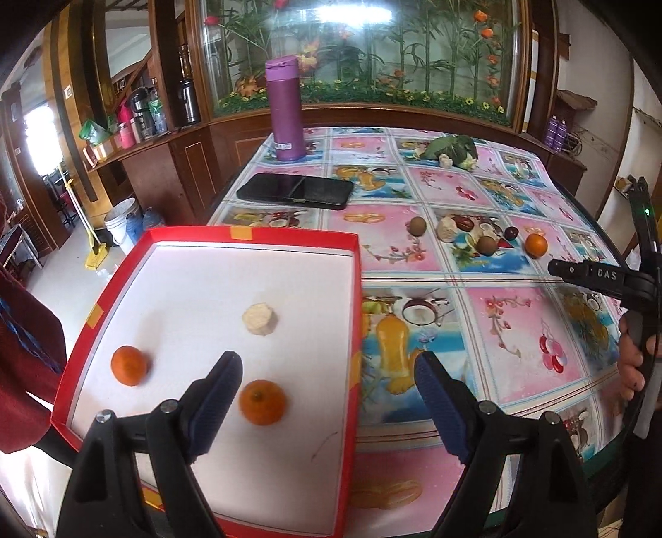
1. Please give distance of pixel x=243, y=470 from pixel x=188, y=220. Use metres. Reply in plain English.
My estimate is 1.636 m.
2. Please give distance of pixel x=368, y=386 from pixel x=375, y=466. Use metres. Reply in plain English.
My estimate is 0.063 m.
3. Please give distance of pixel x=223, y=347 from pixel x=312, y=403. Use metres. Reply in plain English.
My estimate is 0.086 m.
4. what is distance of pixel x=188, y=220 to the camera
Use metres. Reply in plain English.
It's 1.429 m away.
